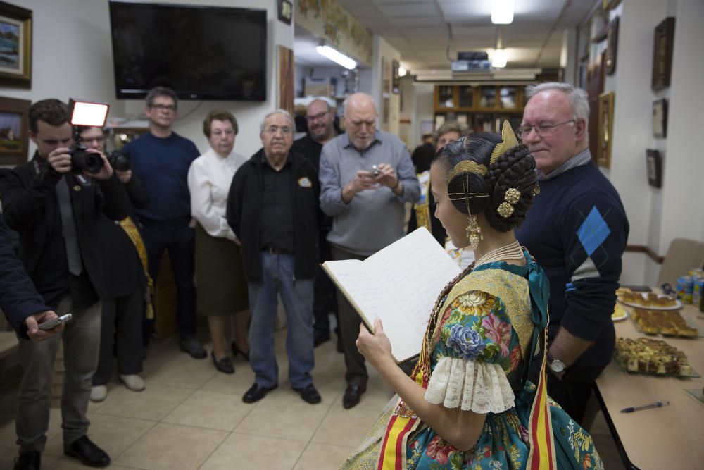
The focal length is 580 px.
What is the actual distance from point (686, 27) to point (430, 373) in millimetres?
3663

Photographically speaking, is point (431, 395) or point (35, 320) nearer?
point (431, 395)

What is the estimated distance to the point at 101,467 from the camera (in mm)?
2656

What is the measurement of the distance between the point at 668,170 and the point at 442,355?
3.44 m

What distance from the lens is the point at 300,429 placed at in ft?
10.1

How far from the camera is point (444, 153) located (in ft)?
4.26

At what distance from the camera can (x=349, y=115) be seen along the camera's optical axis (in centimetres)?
333

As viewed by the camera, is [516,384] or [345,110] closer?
[516,384]

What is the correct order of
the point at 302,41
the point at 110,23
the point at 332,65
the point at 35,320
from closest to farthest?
the point at 35,320 → the point at 110,23 → the point at 302,41 → the point at 332,65

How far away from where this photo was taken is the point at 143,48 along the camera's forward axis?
14.0 ft

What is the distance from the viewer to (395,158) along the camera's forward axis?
3.41 meters

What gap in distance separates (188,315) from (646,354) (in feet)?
9.99

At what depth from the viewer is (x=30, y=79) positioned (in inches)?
140

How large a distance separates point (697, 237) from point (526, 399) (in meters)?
3.28

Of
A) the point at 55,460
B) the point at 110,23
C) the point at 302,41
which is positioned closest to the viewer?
the point at 55,460

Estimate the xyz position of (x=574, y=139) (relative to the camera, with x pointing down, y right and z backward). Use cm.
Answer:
(-32, 75, -196)

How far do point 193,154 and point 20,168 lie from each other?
65.4 inches

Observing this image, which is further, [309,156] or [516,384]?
[309,156]

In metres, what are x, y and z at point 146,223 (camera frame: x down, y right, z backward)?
(-0.08, -1.37, -3.88)

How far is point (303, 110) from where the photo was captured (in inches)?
224

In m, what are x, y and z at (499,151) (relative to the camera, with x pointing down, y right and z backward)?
(-0.18, 0.31, -1.24)

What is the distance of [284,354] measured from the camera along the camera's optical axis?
4195mm

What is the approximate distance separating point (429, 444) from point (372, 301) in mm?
420
